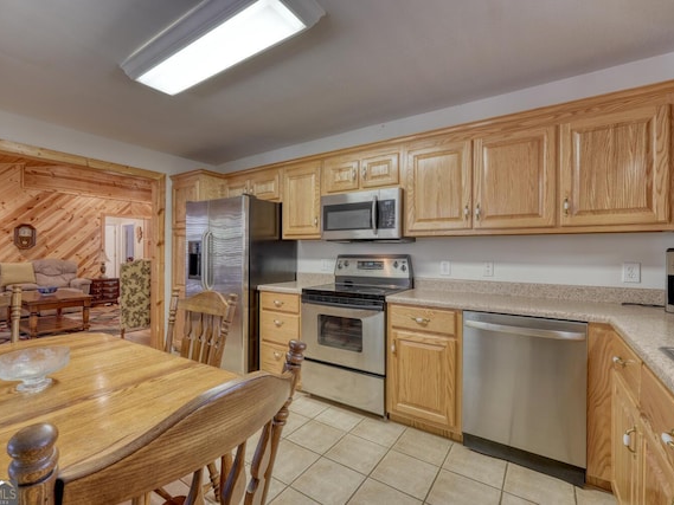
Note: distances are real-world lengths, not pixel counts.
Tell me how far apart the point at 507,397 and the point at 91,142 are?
410 centimetres

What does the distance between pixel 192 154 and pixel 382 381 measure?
3.29 metres

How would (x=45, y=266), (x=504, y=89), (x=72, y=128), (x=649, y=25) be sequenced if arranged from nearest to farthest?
(x=649, y=25)
(x=504, y=89)
(x=72, y=128)
(x=45, y=266)

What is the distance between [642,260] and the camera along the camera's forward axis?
83.4 inches

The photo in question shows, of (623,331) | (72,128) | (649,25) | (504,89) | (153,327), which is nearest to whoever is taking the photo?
(623,331)

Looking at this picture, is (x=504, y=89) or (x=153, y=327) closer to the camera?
(x=504, y=89)

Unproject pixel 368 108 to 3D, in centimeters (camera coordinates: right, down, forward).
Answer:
(25, -119, 272)

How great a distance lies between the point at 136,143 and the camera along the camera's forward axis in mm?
3442

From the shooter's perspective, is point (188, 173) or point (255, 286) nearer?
point (255, 286)

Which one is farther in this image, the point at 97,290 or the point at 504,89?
the point at 97,290

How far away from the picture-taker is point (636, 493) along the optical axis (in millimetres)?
1278

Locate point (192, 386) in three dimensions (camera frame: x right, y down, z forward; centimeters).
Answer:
(-48, 44, 106)

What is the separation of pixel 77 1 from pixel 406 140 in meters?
2.09

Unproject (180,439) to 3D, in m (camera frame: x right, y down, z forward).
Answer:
(-0.21, 0.25, 0.43)

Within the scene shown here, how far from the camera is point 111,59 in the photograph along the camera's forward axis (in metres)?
1.93

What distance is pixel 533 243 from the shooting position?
240cm

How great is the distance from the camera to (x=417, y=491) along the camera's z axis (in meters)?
1.71

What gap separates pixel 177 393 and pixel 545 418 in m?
1.90

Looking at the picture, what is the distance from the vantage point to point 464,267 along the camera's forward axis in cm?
264

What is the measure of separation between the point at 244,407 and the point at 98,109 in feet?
10.2

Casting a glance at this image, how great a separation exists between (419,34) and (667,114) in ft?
4.52

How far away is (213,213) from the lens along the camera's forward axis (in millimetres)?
3147

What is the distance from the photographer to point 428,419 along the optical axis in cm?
220
